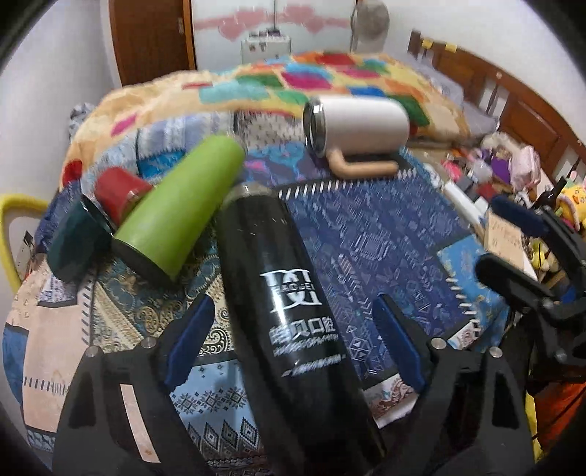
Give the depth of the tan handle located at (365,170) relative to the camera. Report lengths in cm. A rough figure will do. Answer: Approximately 26 cm.
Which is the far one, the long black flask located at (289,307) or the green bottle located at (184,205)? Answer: I think the green bottle.
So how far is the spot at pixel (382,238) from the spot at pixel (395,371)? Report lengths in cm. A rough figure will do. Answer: Around 13 cm.
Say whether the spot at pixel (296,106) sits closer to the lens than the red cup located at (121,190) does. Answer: No.
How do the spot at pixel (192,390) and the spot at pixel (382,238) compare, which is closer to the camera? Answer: The spot at pixel (192,390) is closest.
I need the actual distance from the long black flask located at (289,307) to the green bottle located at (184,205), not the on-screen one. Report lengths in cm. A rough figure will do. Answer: 12 cm
